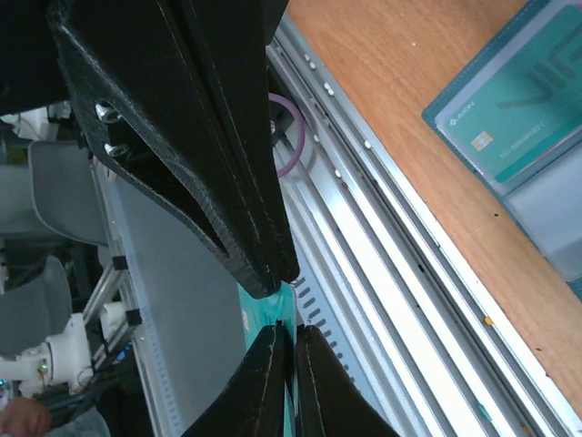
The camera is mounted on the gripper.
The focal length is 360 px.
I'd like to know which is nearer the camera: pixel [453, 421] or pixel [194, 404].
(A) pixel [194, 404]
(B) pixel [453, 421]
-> B
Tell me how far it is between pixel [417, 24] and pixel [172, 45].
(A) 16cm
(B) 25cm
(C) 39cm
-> B
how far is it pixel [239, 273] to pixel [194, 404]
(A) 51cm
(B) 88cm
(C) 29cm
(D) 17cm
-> A
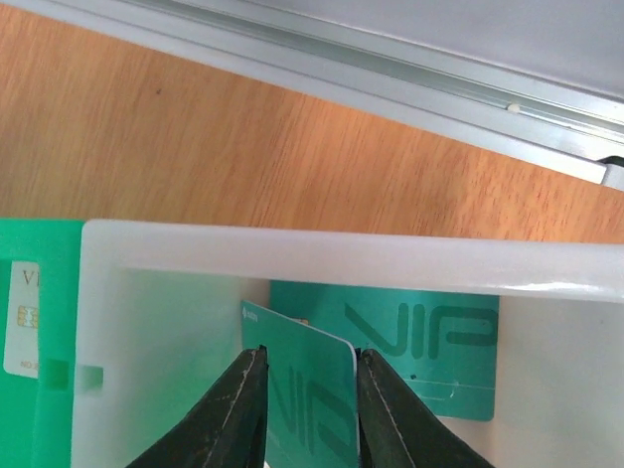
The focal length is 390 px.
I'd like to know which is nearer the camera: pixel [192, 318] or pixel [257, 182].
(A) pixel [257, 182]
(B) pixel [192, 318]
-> B
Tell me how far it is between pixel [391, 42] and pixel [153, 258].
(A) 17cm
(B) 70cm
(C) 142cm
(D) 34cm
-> A
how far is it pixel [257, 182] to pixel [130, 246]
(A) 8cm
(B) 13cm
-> A
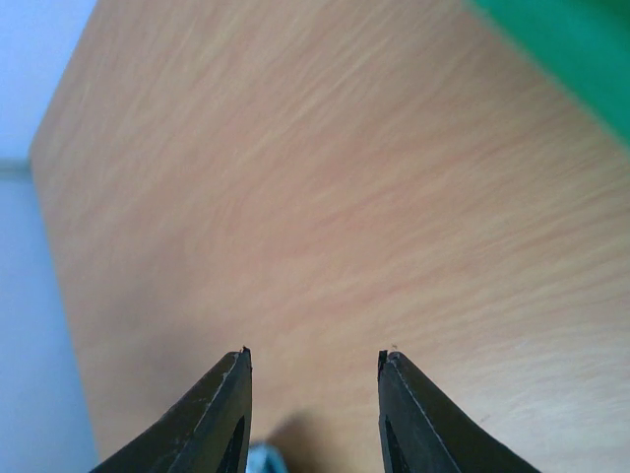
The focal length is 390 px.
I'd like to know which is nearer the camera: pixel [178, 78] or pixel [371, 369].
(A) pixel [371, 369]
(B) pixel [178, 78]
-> A
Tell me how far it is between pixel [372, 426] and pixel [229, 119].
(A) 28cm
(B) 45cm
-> A
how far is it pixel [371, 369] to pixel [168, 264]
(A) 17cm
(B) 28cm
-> B
